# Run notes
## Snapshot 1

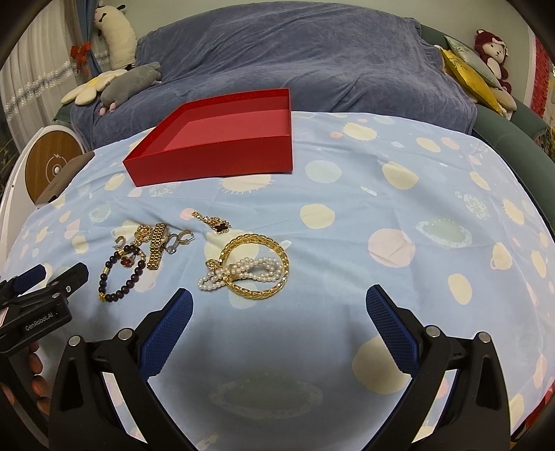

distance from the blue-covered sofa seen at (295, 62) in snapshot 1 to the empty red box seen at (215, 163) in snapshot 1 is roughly 0.971 meters
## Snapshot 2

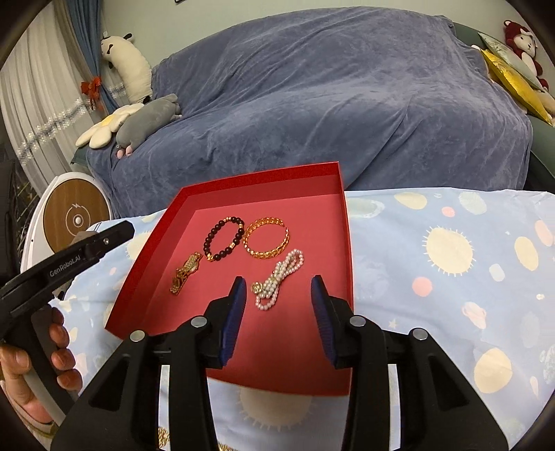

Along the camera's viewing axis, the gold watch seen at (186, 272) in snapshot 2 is 0.244 meters out.
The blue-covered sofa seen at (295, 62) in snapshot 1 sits 0.850 meters from the camera.
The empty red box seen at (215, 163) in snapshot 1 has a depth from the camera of 0.247 meters.
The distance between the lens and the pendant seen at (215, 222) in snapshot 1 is 0.212 meters.
